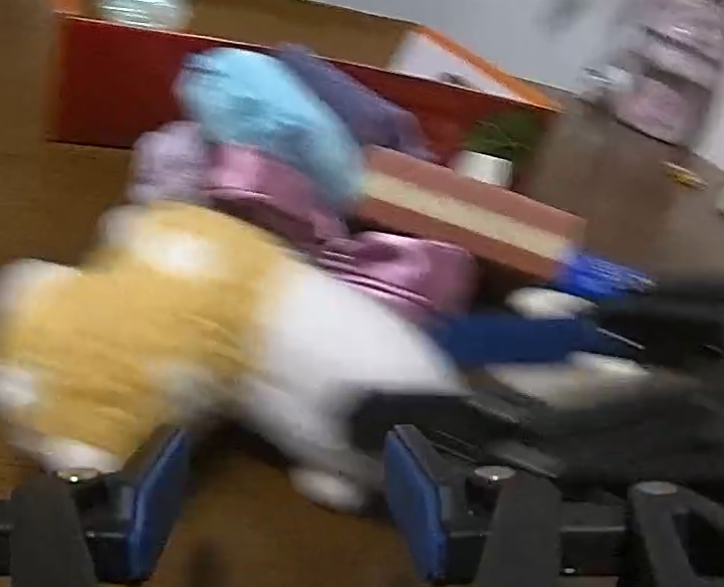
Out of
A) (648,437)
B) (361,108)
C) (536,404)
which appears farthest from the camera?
(361,108)

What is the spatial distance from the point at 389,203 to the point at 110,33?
174 millimetres

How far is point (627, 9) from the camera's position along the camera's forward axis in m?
1.141

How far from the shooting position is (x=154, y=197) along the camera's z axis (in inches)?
12.46

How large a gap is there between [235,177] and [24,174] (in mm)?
144

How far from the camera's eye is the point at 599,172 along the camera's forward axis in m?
0.695

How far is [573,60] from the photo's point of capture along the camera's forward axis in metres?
1.266

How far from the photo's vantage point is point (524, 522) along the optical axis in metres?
0.093

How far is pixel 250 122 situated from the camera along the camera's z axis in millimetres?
279

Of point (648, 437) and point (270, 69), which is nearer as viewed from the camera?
point (648, 437)

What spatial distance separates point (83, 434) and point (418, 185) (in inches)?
7.73

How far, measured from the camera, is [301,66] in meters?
0.353

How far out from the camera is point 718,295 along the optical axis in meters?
0.215

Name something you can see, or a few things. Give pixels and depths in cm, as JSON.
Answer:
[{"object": "flower vase", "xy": [682, 64], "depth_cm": 92.3}]

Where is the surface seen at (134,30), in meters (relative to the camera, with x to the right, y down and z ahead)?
(-0.117, -0.138, 0.359)

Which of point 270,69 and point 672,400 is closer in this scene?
point 672,400

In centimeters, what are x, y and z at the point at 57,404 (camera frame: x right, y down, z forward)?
(-7.5, 2.8, 17.2)

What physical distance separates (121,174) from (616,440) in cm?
30.2
